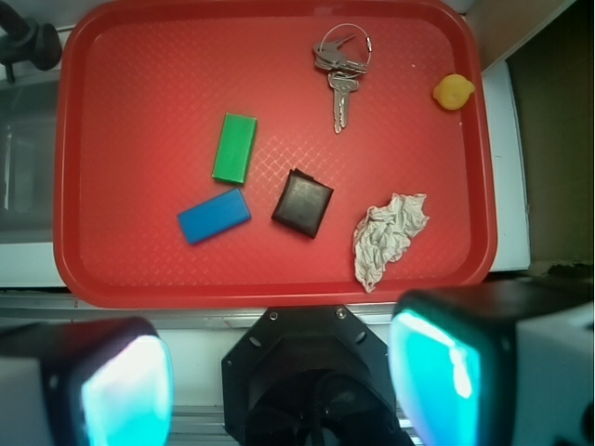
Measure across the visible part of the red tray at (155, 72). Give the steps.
Physical span ≈ 41.2 cm
Edges: (57, 153), (489, 153)
Span in pixels = 489 - 57 = 432 px
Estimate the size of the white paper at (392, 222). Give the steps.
Physical span ≈ 9.0 cm
Edges: (355, 270), (414, 195)
Span in pixels = √((414 - 355)² + (270 - 195)²) = 95 px
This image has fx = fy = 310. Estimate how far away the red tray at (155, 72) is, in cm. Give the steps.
Distance from the camera = focal length · physical span / span in pixels = 310 · 41.2 / 432 = 29.6 cm
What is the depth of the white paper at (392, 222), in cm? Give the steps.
Distance from the camera = focal length · physical span / span in pixels = 310 · 9.0 / 95 = 29.4 cm
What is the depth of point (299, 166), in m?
0.293
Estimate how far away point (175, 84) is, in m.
0.293
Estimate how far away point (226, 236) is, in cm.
28.9
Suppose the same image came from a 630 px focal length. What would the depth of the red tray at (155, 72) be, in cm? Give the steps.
Distance from the camera = focal length · physical span / span in pixels = 630 · 41.2 / 432 = 60.1 cm
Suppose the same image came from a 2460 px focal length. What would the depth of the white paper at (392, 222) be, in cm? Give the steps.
Distance from the camera = focal length · physical span / span in pixels = 2460 · 9.0 / 95 = 233.1 cm
